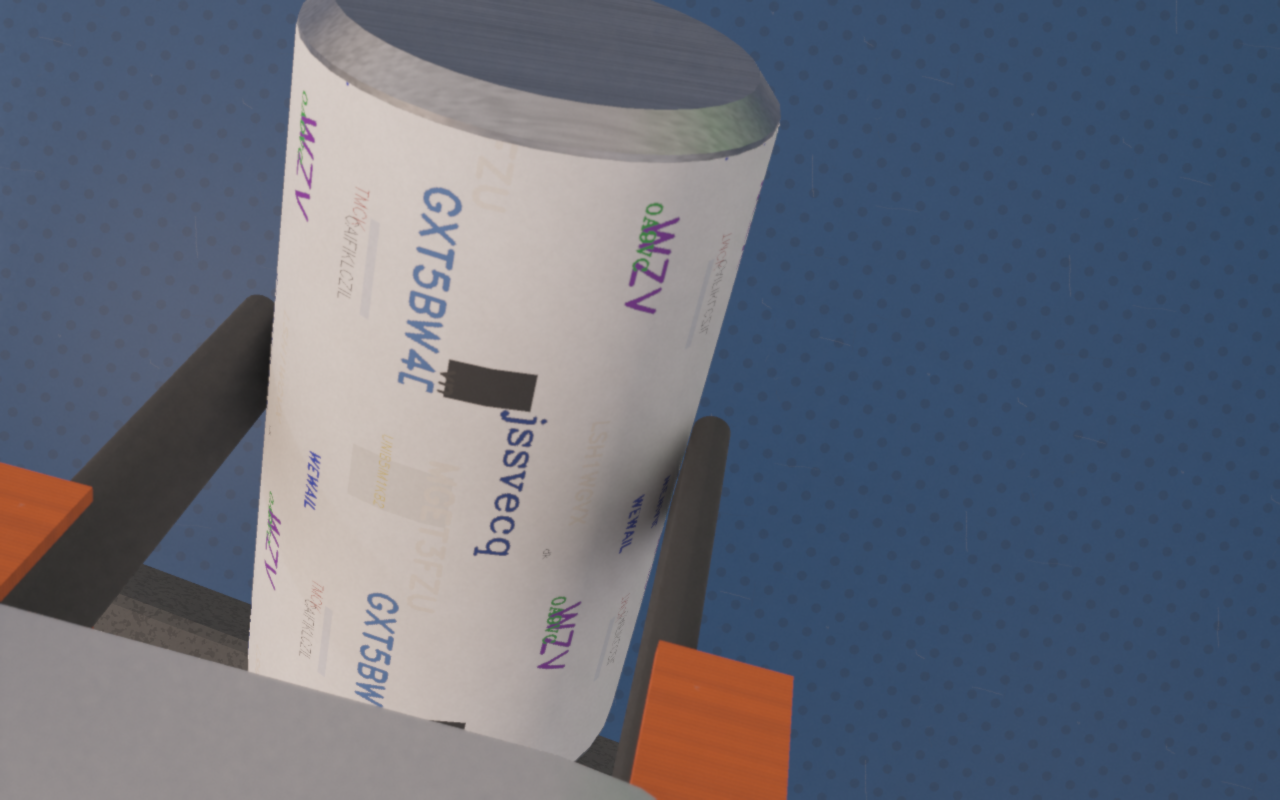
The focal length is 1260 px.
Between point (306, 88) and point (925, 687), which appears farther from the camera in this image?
point (925, 687)

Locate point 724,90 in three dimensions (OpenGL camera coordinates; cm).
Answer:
(1.1, 4.0, -16.3)

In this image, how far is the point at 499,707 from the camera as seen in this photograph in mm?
194

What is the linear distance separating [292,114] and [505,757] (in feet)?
0.319

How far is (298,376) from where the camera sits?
0.175m

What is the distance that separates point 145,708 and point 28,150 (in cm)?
112.7

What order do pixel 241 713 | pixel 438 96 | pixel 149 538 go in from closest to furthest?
pixel 241 713 → pixel 438 96 → pixel 149 538

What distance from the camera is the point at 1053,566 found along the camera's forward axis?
1.111m

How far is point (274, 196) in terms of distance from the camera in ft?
3.576

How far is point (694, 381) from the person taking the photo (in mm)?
182

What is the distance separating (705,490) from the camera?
0.577ft

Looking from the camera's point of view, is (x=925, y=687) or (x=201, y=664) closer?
(x=201, y=664)

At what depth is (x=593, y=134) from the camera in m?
0.146

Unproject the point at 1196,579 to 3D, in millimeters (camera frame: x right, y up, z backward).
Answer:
(490, -158, -1111)

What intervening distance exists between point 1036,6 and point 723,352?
0.397 m

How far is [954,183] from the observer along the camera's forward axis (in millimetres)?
1088

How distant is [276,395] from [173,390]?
0.060ft
